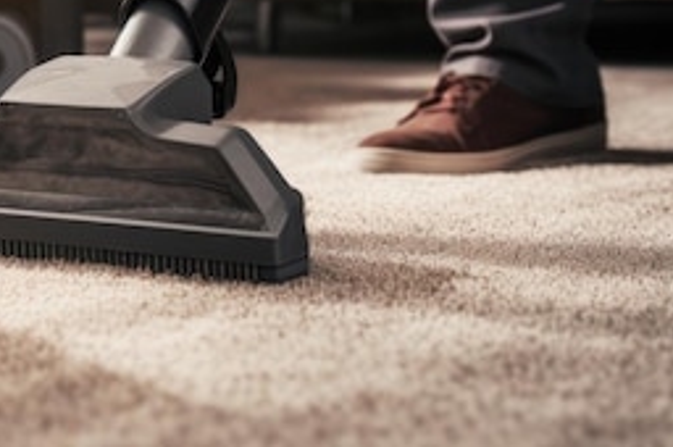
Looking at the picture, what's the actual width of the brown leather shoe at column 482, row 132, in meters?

My estimate is 0.084 m.

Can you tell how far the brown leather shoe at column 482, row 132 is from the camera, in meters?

The camera is 2.362 m from the brown leather shoe at column 482, row 132.

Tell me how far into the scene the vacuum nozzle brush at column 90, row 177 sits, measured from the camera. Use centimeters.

It's roughly 184.5 cm from the lens.

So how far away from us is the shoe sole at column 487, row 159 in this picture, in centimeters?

Depth: 234.1 cm.

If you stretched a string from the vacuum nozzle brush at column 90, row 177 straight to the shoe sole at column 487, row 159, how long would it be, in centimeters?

Close to 59.3 cm.

